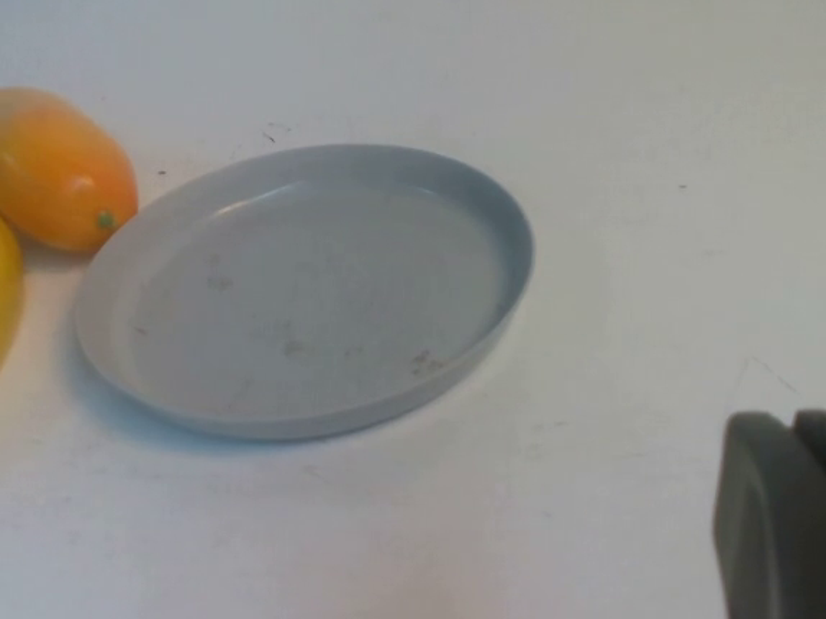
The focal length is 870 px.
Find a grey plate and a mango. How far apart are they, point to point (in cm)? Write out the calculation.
Grey plate: at (302, 291), depth ≈ 39.1 cm
Mango: at (58, 170), depth ≈ 40.1 cm
Gap across the image ≈ 12.5 cm
Depth gap = 40.1 - 39.1 = 1.0 cm
Distance = sqrt(gap across the image^2 + depth gap^2) = sqrt(12.5^2 + 1.0^2) = 12.5 cm
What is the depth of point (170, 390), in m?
0.35
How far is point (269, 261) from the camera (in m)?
0.41
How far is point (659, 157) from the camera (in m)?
0.45
